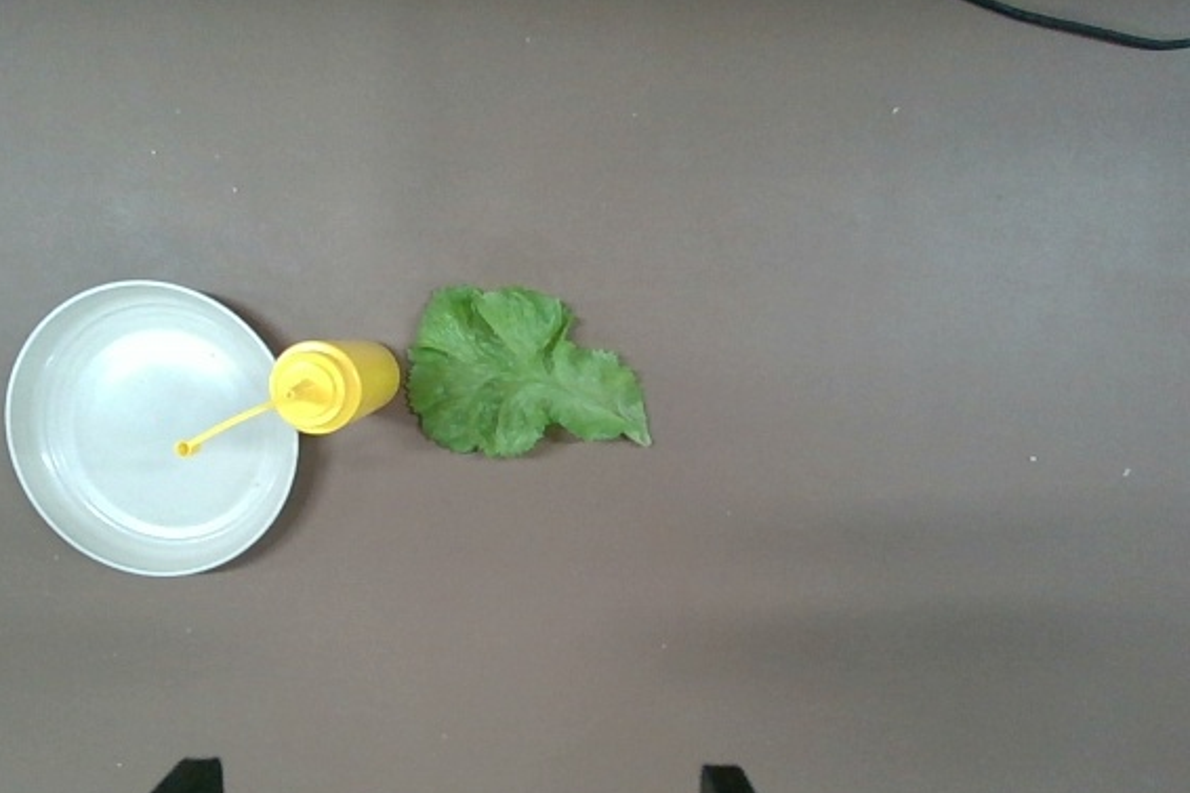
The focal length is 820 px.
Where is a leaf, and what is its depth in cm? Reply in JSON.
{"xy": [501, 373], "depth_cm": 54.2}
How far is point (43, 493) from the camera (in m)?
0.553
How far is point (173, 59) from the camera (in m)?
0.522
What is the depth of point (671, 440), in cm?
55.6
